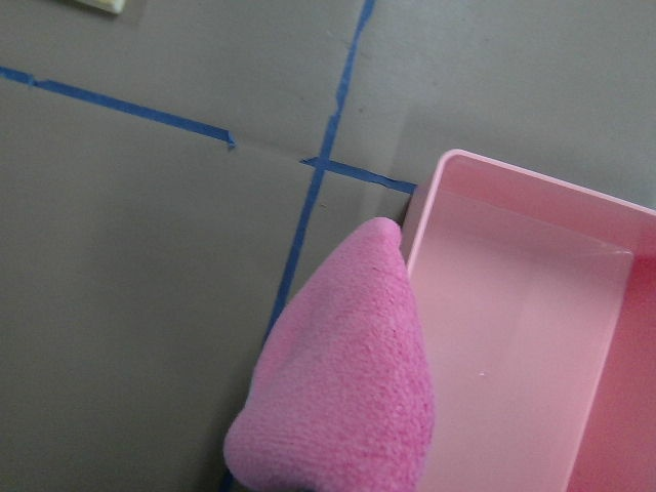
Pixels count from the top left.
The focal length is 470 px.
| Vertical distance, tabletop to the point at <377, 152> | 0 mm |
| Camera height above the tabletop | 438 mm |
